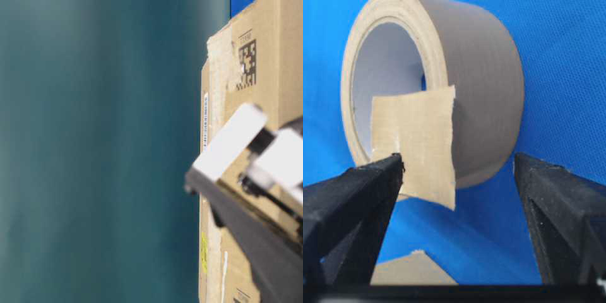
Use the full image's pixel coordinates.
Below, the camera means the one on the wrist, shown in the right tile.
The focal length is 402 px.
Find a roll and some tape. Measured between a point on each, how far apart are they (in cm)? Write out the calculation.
Roll: pixel (471, 82), depth: about 16.9 cm
Tape: pixel (418, 147), depth: about 17.7 cm
Offset across the image: about 3.6 cm
Depth offset = 17.7 - 16.9 = 0.8 cm
Straight-line distance = sqrt(offset across the image^2 + depth offset^2) = sqrt(3.6^2 + 0.8^2) = 3.7 cm
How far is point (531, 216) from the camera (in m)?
0.132
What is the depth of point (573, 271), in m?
0.109
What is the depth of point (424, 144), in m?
0.172
